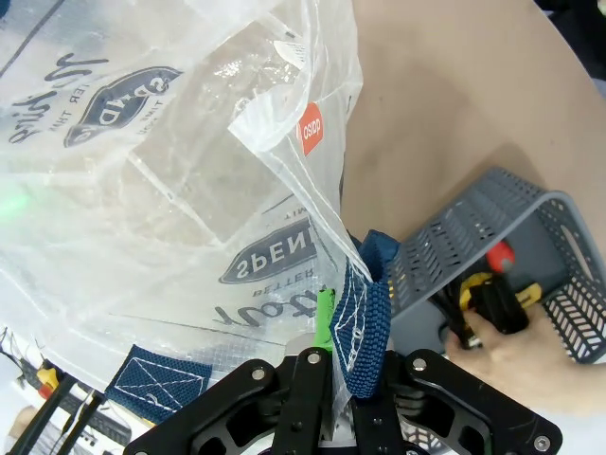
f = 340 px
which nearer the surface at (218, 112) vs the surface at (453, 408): The surface at (453, 408)
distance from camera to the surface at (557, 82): 27.6 centimetres
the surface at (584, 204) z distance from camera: 32.3 centimetres
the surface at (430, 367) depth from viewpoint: 9.4 centimetres
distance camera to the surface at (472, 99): 30.4 centimetres
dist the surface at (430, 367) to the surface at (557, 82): 36.7 centimetres
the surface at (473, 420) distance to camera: 7.6 centimetres
